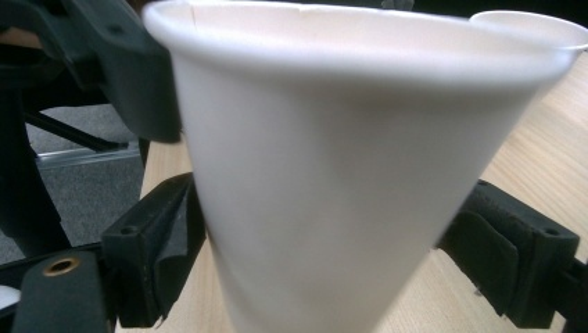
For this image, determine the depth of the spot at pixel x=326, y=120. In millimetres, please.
About 45 mm from the camera.
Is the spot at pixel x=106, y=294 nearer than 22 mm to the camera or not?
No
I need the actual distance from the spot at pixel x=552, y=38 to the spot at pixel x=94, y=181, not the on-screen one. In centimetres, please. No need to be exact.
roughly 118 cm
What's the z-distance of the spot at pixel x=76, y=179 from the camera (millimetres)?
Looks like 1012 mm.
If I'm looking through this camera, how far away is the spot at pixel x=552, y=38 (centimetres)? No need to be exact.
Somewhere near 26 cm.
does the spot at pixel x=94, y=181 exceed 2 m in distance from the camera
No
